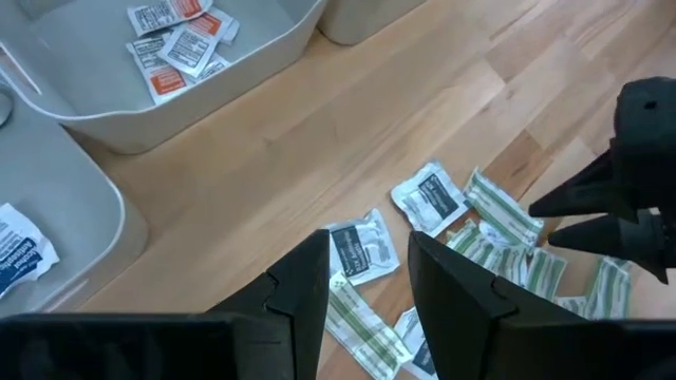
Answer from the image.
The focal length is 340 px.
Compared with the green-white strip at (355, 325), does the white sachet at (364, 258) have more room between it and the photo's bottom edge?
yes
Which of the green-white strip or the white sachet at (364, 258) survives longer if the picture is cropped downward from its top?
the green-white strip
